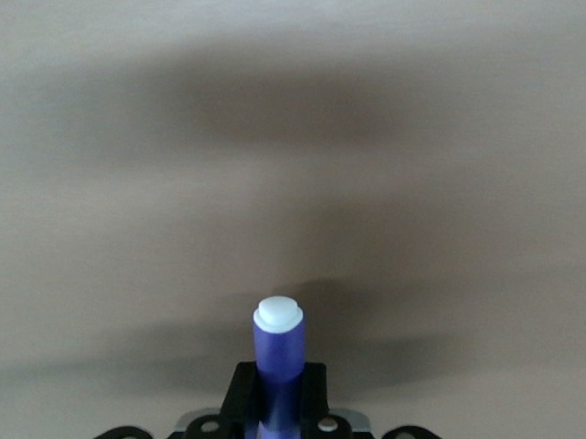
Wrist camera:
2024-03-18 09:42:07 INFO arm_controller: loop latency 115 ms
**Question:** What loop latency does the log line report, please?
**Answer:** 115 ms

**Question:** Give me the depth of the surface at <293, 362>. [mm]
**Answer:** ~142 mm

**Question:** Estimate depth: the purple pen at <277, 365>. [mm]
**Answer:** ~141 mm

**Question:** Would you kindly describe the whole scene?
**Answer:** A black gripper at the bottom of the view holds an upright blue-purple cylinder with a white top. Behind it is a plain, pale greyish-beige surface with soft, blurry shadows across it.

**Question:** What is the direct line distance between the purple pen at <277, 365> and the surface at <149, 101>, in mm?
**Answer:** ~85 mm

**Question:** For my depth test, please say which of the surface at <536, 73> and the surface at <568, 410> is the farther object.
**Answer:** the surface at <568, 410>

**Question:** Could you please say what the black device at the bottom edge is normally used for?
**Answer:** Gripping and holding objects.

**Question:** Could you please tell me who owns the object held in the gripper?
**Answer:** Sorry, the photo can't show that.

